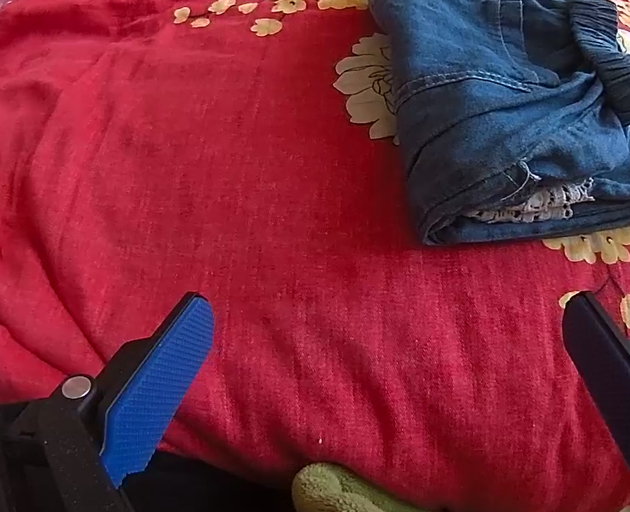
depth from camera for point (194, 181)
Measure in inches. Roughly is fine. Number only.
8
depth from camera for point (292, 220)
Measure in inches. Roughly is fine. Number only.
7
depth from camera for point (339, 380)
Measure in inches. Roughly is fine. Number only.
6
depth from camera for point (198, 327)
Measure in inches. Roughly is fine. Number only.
4
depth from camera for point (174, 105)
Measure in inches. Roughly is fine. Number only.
9
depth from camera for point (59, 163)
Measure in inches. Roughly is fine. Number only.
8
